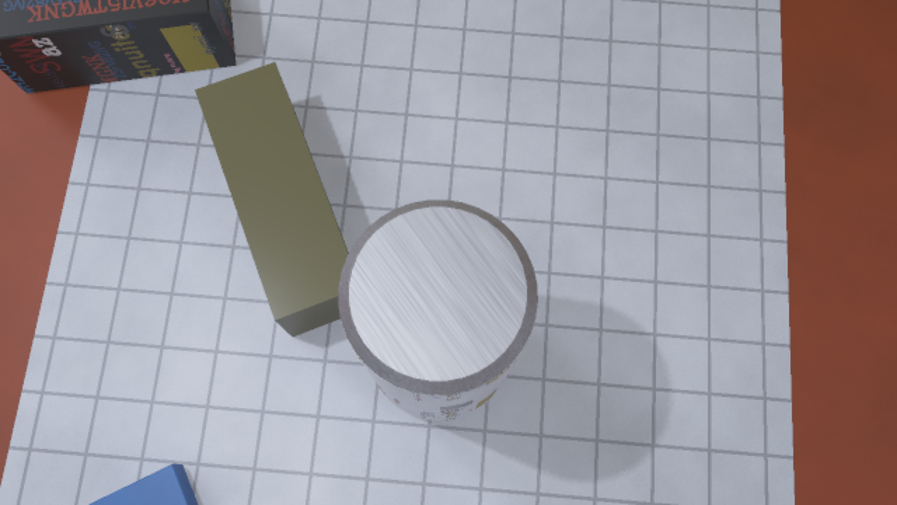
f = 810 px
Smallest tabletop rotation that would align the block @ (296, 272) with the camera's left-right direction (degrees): 68
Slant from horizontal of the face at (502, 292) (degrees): 0
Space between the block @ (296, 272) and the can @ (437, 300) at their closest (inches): 0.2
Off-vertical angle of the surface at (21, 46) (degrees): 0
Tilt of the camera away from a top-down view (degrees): 16
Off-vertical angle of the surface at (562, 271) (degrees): 90
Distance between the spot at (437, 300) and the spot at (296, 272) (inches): 4.1
